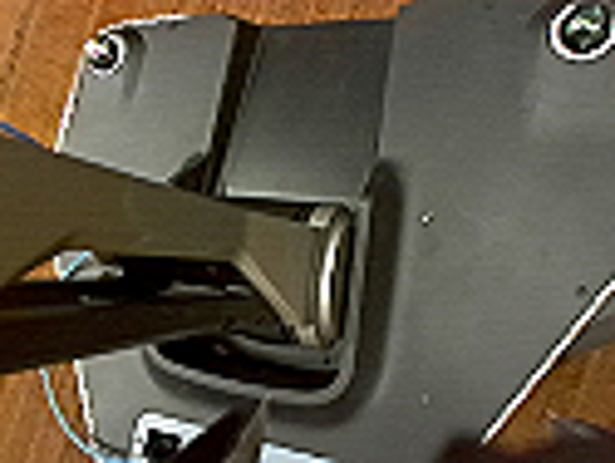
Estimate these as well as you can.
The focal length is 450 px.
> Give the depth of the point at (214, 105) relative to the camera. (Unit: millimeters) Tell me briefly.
The camera depth at the point at (214, 105) is 511 mm.
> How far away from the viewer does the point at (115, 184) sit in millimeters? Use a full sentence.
Measured from the camera, the point at (115, 184) is 183 mm away.
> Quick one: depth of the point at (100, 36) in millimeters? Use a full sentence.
In this image, the depth of the point at (100, 36) is roughly 572 mm.
